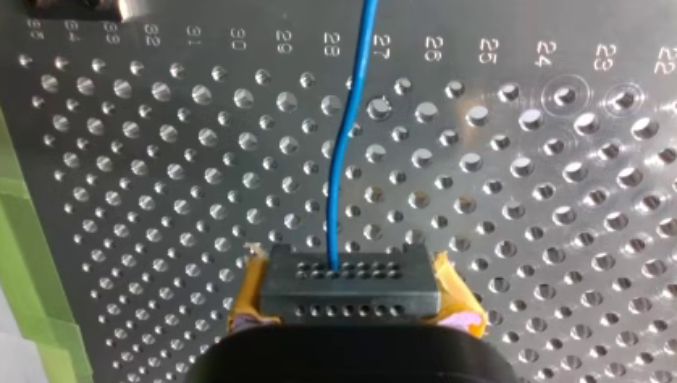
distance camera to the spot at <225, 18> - 20 centimeters
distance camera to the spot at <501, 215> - 21 centimeters
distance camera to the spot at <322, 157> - 22 centimeters
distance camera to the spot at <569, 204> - 20 centimeters
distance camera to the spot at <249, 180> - 24 centimeters
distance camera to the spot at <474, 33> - 18 centimeters
